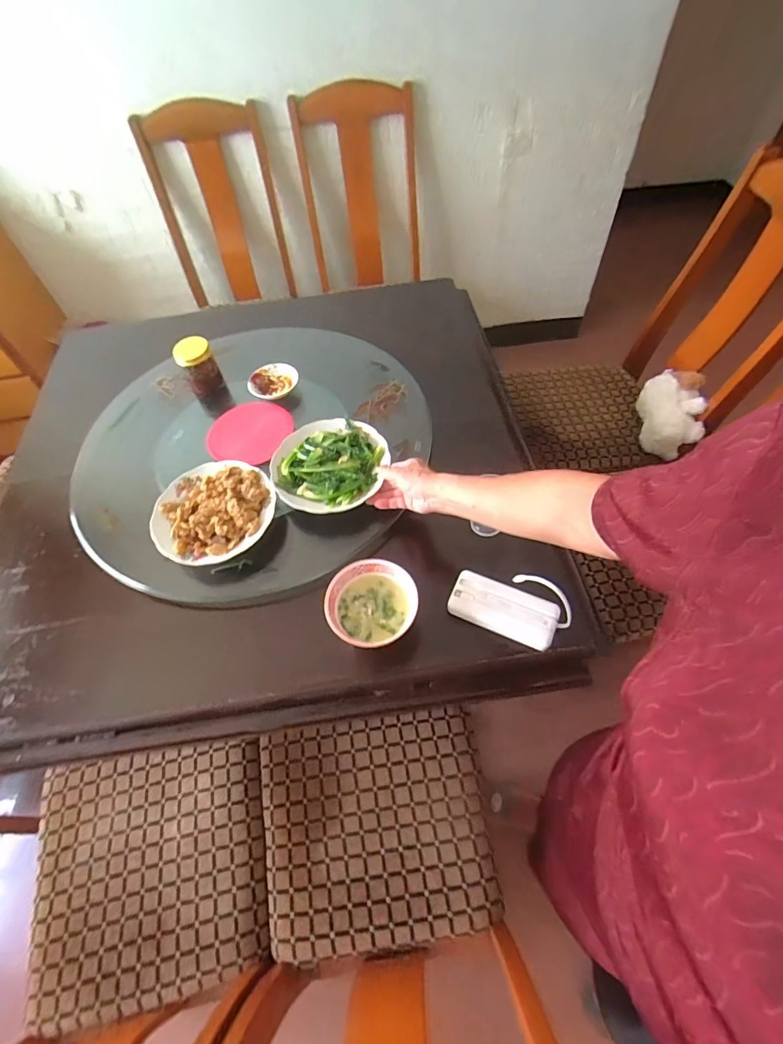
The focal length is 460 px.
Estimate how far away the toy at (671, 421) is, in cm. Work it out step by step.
Endpoints: (670, 369), (670, 461)
Actual size ≈ 23.9 cm
Size in the image = 461 - 369 = 92 px
Depth = focal length * actual size / size in the image = 460 * 23.9 / 92 = 119.5 cm
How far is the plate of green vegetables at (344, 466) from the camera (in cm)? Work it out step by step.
Endpoints: (269, 463), (390, 463)
Actual size ≈ 21.2 cm
Size in the image = 390 - 269 = 121 px
Depth = focal length * actual size / size in the image = 460 * 21.2 / 121 = 80.6 cm
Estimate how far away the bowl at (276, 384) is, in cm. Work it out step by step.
Endpoints: (247, 382), (298, 382)
Actual size ≈ 10.6 cm
Size in the image = 298 - 247 = 51 px
Depth = focal length * actual size / size in the image = 460 * 10.6 / 51 = 95.6 cm
